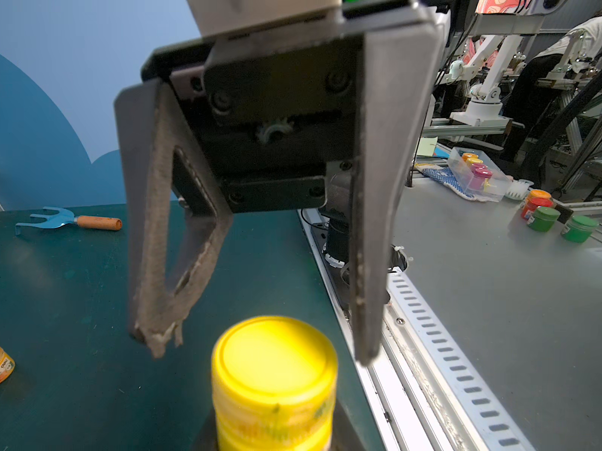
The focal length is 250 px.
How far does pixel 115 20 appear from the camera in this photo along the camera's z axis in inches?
16.41

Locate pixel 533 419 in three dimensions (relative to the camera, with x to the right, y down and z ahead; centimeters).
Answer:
(22.7, 17.9, 26.2)

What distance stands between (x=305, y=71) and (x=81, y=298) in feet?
1.329

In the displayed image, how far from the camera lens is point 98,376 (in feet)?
0.771

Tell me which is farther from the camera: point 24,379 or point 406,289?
point 406,289

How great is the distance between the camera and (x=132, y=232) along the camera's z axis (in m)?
0.075

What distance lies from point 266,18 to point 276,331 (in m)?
0.094

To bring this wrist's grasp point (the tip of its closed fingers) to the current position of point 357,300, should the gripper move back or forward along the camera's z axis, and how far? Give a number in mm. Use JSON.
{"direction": "back", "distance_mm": 20}

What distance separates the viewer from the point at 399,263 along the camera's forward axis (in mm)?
439

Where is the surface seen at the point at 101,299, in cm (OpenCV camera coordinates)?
(-27.6, 9.5, 31.5)

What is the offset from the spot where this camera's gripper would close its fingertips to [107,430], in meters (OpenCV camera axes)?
(-0.166, 0.117, 0.109)

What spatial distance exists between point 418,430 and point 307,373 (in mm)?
255

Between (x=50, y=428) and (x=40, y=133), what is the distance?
51.8cm

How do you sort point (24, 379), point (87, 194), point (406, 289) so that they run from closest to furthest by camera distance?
point (24, 379), point (406, 289), point (87, 194)

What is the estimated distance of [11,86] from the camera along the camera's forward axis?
1.369 feet

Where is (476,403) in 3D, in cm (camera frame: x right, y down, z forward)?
(17.7, 17.0, 26.7)

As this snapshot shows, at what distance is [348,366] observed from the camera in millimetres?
282

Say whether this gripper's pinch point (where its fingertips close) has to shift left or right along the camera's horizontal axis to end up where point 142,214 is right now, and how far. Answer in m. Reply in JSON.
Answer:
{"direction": "left", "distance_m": 0.039}

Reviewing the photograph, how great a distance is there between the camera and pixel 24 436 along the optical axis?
18.7 centimetres

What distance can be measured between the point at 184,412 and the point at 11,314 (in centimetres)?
28.0

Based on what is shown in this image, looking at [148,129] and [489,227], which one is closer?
[148,129]

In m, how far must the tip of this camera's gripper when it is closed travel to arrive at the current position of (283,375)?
0.038

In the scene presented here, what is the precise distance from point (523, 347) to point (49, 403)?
53.1 cm

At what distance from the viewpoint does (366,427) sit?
0.772 ft

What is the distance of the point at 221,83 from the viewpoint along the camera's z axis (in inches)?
3.44

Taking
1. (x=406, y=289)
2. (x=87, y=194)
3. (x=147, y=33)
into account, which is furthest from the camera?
(x=87, y=194)

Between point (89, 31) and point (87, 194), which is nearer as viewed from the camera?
point (89, 31)
